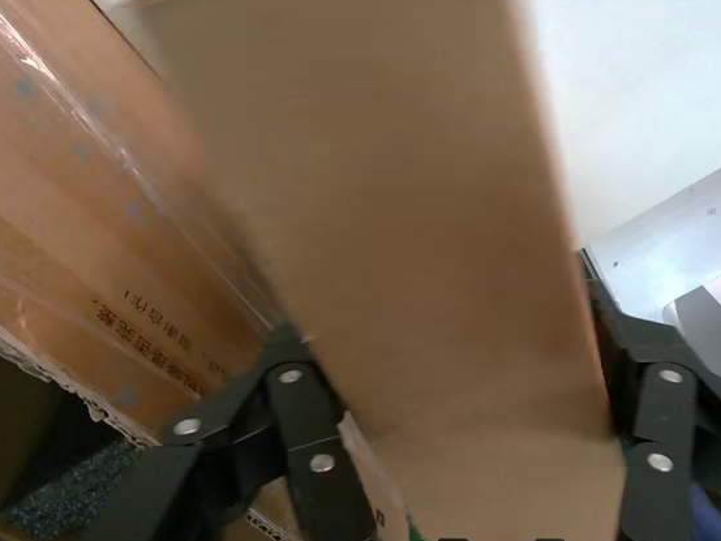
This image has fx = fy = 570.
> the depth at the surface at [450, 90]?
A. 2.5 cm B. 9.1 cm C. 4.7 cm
B.
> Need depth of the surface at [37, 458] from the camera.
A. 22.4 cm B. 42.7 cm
B.
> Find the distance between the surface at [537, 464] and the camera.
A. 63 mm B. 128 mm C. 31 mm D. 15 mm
B.
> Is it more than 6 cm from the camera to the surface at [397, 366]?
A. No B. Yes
B.
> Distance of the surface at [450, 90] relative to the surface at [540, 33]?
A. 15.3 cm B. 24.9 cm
B.
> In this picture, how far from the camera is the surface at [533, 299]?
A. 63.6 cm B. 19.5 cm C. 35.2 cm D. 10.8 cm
D.
